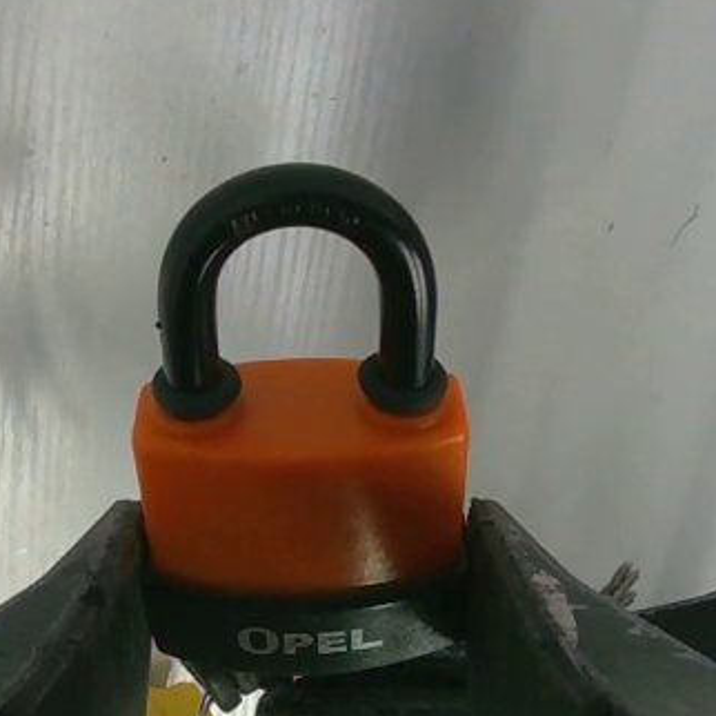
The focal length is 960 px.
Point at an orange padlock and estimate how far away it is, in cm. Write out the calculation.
Pixel: (301, 454)
Endpoints: (136, 420), (465, 420)
Size in the image = 465 - 136 = 329 px
Physical size: about 4.0 cm
Distance from the camera = focal length * physical size / size in the image = 960 * 4.0 / 329 = 11.7 cm
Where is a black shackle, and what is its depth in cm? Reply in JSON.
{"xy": [287, 196], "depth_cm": 10.0}
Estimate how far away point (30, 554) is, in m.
0.252
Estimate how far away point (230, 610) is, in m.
0.124
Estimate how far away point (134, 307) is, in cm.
23.8
